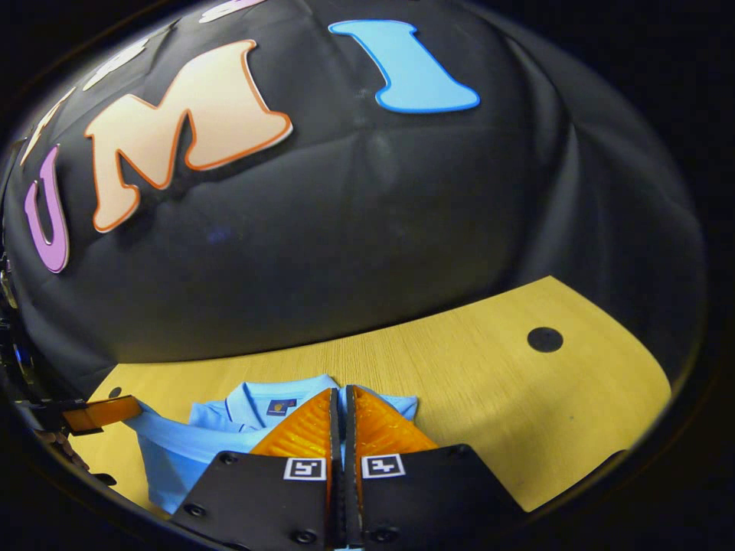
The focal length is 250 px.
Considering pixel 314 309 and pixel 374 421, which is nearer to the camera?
pixel 374 421

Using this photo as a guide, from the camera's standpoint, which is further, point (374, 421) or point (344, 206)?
point (344, 206)

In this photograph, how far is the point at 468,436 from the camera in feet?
0.575

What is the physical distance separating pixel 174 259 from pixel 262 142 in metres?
0.216

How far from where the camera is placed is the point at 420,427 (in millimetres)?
201

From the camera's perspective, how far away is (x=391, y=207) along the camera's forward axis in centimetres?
29.8

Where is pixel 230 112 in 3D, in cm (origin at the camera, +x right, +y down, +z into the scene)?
(-16.4, -24.1, 20.6)

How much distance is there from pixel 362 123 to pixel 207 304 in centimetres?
35.7

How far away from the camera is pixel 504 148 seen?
0.955 feet

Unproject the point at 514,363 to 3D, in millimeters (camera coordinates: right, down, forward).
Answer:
(185, 120, 244)

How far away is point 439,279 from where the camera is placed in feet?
1.169

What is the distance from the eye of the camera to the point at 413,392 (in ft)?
0.818

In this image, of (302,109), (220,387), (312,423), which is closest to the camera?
(312,423)

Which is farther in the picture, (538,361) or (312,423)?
(538,361)

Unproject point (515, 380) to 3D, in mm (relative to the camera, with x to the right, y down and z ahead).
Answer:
(176, 134, 220)

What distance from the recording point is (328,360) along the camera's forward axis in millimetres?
326

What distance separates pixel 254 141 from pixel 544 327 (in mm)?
477

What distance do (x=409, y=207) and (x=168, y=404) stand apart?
0.510 m

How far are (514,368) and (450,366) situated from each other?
8.3 cm

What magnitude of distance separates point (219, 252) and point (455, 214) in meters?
0.325

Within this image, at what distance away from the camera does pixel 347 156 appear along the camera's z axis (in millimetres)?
263

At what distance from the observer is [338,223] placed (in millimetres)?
293

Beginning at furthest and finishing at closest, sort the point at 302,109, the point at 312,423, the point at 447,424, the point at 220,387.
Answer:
the point at 220,387 → the point at 302,109 → the point at 447,424 → the point at 312,423
